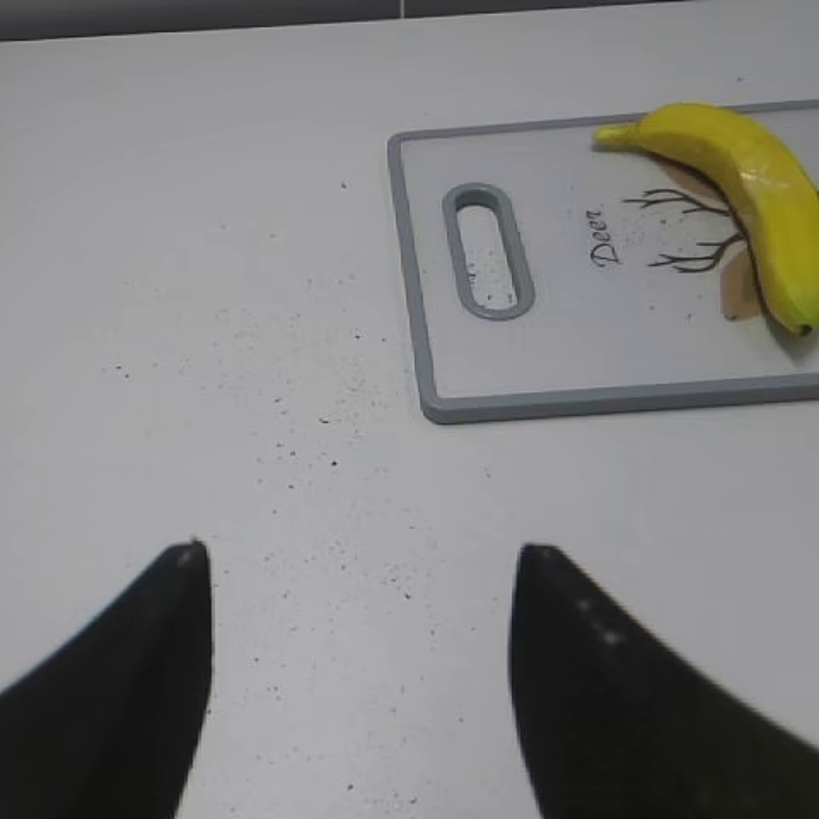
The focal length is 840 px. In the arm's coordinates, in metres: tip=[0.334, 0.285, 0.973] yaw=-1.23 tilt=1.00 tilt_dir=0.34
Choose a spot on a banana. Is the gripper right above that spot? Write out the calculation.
Banana: at (753, 166)
Where the gripper would land: below the image
Gap right in the image ≈ 0.211 m
Gap up in the image ≈ 0.318 m
Image right, in the arm's axes = (cos(yaw), sin(yaw)) = (cos(-1.23), sin(-1.23)) = (0.334, -0.942)
Image up, in the arm's axes = (-sin(yaw), cos(yaw)) = (0.942, 0.334)
Move = gap right × image right + gap up × image up = 0.211 × (0.334, -0.942) + 0.318 × (0.942, 0.334) = (0.370, -0.093) m
Goal = tip + move = (0.334, 0.285) + (0.370, -0.093) = (0.704, 0.192) m
Distance to move = √(0.370² + (-0.093)²) = 0.382 m
Lined up (within 0.02 m)? 0.382 ≥ 0.02, so no
